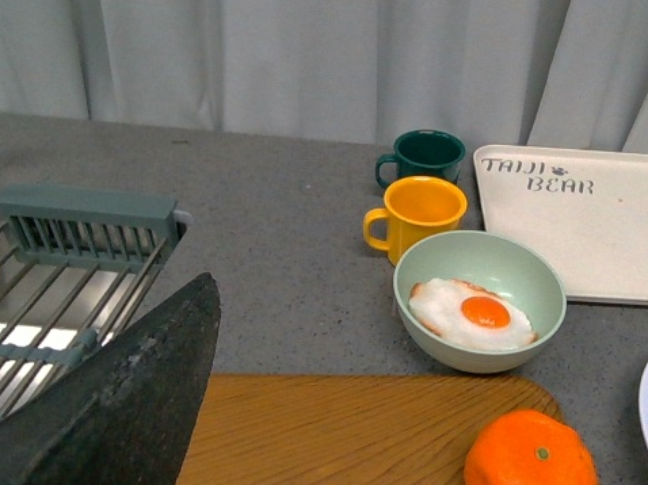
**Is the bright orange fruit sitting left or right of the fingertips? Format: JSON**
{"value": "right"}

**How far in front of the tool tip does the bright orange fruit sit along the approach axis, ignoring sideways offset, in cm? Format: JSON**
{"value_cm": 10}

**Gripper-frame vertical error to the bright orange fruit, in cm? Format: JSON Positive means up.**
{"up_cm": -20}

